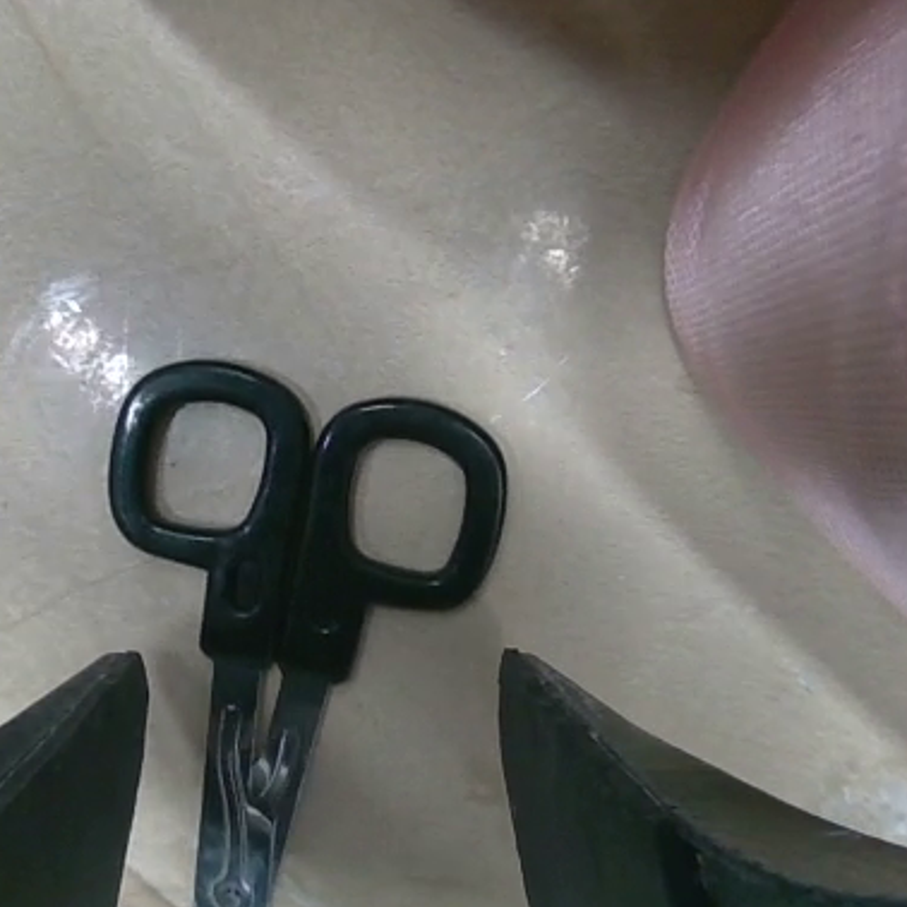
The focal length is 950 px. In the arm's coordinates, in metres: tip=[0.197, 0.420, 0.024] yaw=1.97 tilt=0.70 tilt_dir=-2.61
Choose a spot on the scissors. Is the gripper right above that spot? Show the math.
Scissors: at (291, 593)
Where the gripper would land: (325, 661)
Offset right in the picture: about -0.006 m
Offset up in the picture: about 0.012 m
Picture right, in the arm's axes = (cos(yaw), sin(yaw)) = (cos(1.97), sin(1.97)) = (-0.389, 0.921)
Picture up, in the arm's axes = (-sin(yaw), cos(yaw)) = (-0.921, -0.389)
Move = offset right * picture right + offset up * picture up = -0.006 * (-0.389, 0.921) + 0.012 * (-0.921, -0.389) = (-0.009, -0.010) m
Target = tip + move = (0.197, 0.420) + (-0.009, -0.010) = (0.188, 0.410) m
Distance to move = sqrt((-0.009)^2 + (-0.010)^2) = 0.013 m
Lined up (within 0.02 m)? 0.013 < 0.02, so yes
